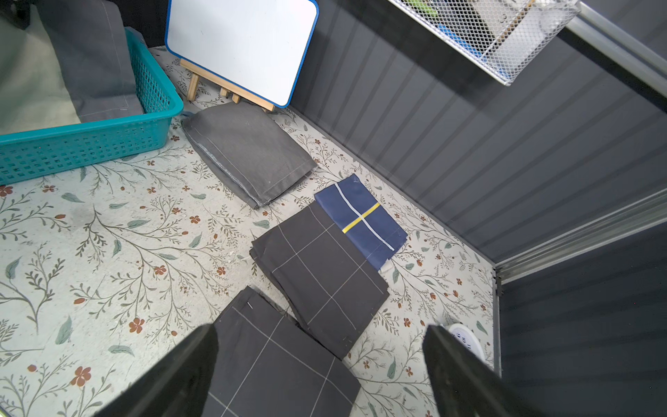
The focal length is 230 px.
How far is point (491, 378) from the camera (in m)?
0.065
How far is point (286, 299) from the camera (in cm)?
39.5
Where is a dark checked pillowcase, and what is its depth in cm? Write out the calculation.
Location: (332, 287)
Endpoints: (276, 226), (365, 329)
Size in pixels = √((365 - 276)² + (329 - 226)²) = 136 px
Physical size ≈ 23.7 cm
Depth = focal length × physical size / size in pixels = 230 × 23.7 / 136 = 40.1 cm
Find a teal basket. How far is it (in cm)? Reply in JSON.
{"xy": [82, 142], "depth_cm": 35.7}
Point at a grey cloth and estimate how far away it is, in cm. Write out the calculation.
Location: (253, 157)
Endpoints: (206, 108), (287, 189)
Size in pixels = √((287 - 206)² + (189 - 108)²) = 115 px
Physical size ≈ 25.9 cm
Depth = focal length × physical size / size in pixels = 230 × 25.9 / 115 = 51.8 cm
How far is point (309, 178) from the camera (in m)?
0.590
